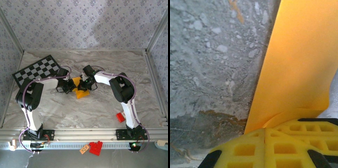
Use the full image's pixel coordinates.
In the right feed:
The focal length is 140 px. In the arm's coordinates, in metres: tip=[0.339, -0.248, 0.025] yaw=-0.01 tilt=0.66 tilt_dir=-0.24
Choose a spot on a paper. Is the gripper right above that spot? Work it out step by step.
Paper: pixel (309, 63)
Spot straight below the gripper: (256, 127)
Error right in the image ≈ 0.048 m
Error up in the image ≈ 0.037 m
Image right, in the arm's axes = (cos(yaw), sin(yaw)) = (cos(-0.01), sin(-0.01)) = (1.000, -0.010)
Image up, in the arm's axes = (-sin(yaw), cos(yaw)) = (0.010, 1.000)
Move = error right * image right + error up * image up = 0.048 * (1.000, -0.010) + 0.037 * (0.010, 1.000) = (0.048, 0.037) m
Goal = tip + move = (0.339, -0.248) + (0.048, 0.037) = (0.387, -0.211) m
Length of the move = sqrt(0.048^2 + 0.037^2) = 0.061 m
Lined up (within 0.02 m)? 0.061 >= 0.02, so no
